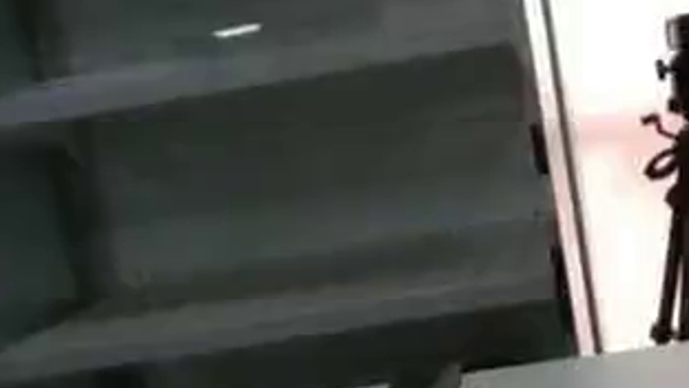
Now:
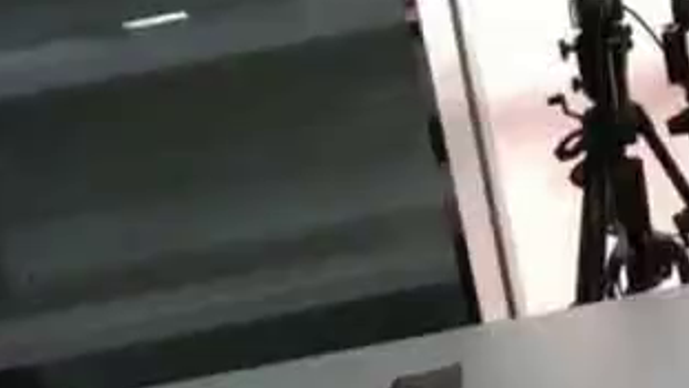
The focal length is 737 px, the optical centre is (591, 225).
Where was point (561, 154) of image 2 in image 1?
[652, 173]
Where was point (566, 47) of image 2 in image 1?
[663, 68]
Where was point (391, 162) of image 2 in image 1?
[481, 177]
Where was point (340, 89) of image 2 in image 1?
[435, 104]
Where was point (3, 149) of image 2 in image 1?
[121, 154]
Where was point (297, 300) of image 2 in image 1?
[394, 311]
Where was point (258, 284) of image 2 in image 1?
[355, 294]
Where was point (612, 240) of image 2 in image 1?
out of view
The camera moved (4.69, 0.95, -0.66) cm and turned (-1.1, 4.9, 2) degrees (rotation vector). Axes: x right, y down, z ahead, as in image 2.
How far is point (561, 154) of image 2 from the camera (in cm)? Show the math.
Match in image 1: (652, 173)
Lens distortion: small
With the camera's turn undone = (652, 173) rotated by (1.1, -4.9, -2) degrees = (587, 158)
Disparity in x = 587 − 561 = 26 px
Pixels from centre = 587 − 591 = -4 px
Depth = (focal length × move right − pixels from centre × move ahead) ÷ disparity = (737 × 4.69 − (-4) × (-0.66)) ÷ 26 = (3456.53 − 2.64) ÷ 26 = 3453.89 ÷ 26 = 132.8 cm
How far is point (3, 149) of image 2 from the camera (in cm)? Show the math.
Match in image 1: (121, 154)
Lens distortion: too large to triangulate
Depth by eye ≈ 129.9 cm
